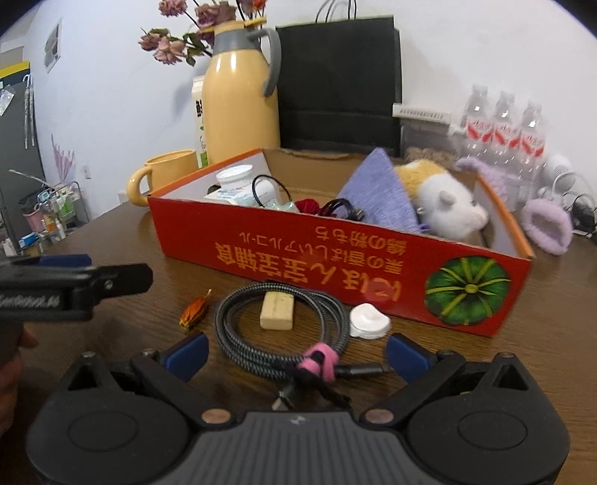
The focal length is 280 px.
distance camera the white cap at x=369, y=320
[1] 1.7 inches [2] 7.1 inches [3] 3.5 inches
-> 2
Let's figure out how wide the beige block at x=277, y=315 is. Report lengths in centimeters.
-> 2.2 centimeters
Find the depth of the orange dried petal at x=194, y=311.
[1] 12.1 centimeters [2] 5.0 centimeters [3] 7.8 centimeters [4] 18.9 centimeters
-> 4
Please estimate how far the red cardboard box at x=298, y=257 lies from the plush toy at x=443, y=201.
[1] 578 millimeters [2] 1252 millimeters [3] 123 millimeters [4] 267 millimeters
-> 3
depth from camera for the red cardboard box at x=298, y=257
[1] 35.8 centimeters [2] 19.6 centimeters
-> 2
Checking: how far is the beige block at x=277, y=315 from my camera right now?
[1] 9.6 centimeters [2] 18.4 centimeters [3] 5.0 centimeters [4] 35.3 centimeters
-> 2
